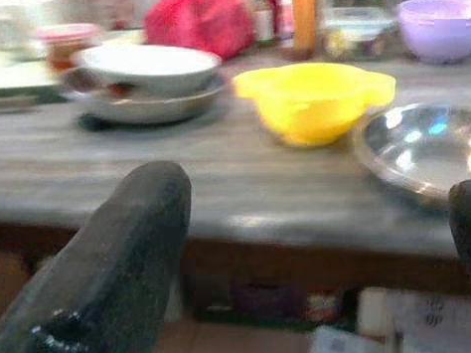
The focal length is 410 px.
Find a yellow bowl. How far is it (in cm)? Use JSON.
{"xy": [309, 103], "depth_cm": 34.6}
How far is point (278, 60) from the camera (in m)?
0.67
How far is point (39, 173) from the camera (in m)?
0.36
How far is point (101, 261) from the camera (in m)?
0.06
